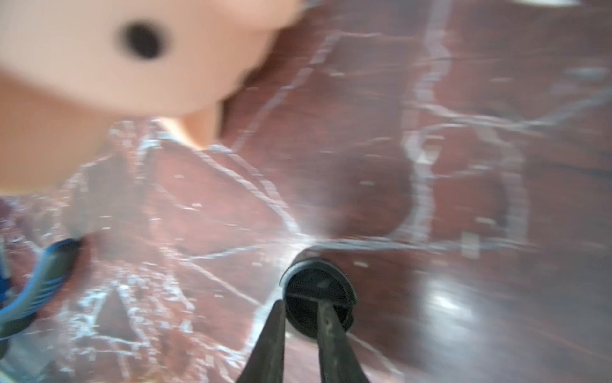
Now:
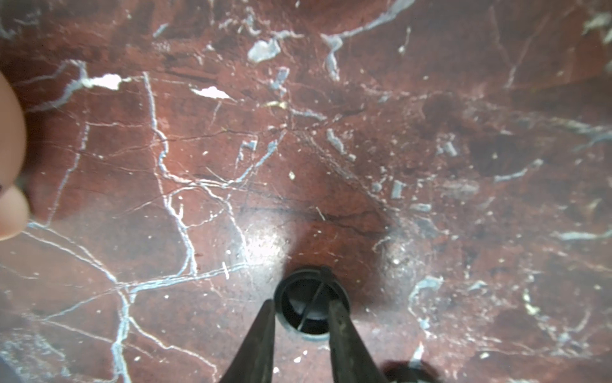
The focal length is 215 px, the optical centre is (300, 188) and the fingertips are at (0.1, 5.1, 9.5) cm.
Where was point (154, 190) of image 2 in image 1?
[398, 123]
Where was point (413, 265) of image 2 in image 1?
out of view
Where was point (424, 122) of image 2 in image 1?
out of view
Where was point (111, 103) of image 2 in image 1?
[379, 7]
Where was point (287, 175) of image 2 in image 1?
out of view
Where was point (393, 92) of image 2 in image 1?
out of view
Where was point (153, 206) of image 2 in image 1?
[387, 144]
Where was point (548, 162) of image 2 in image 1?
out of view
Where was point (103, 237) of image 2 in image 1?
[300, 174]
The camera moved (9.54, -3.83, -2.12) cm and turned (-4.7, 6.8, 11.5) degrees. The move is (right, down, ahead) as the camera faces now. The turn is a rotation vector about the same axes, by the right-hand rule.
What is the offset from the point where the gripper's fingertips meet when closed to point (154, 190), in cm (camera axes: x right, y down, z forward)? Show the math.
In image 1: (398, 123)
Lens distortion: small
Without the rotation = (398, 123) rotated by (4.7, -6.8, -11.5) degrees = (355, 91)
Parallax in x = 355 - 154 = 201 px
Pixels from centre = 355 - 300 = 55 px
Depth = (focal length × move right - pixels from centre × move ahead) / parallax = (215 × 9.54 - 55 × (-2.12)) / 201 = (2051.1 - (-116.6)) / 201 = 2167.7 / 201 = 10.8 cm
Right of the camera = (x - centre x) × depth / focal length = (154 - 300) × 10.8 / 215 = -7.3 cm
Down from the camera = (y - centre y) × depth / focal length = (190 - 188) × 10.8 / 215 = 0.1 cm
From the fingertips = (right, down, depth) - fingertips = (-7.3, 0.1, 10.8) - (0.1, 5.1, 9.5) = (-7.4, -5.0, 1.3) cm
Would closing now pinch that exact spot? no
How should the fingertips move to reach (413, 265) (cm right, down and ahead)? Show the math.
In image 1: out of view, so can't triangulate
Depth ≈ 9.5 cm
Right of the camera ≈ 5.0 cm
Down from the camera ≈ 3.1 cm
From the fingertips = (right, down, depth) - fingertips = (5.0, 3.1, 9.5) - (0.1, 5.1, 9.5) = (4.9, -2.0, 0.0) cm
Would closing now pinch that exact spot? maybe
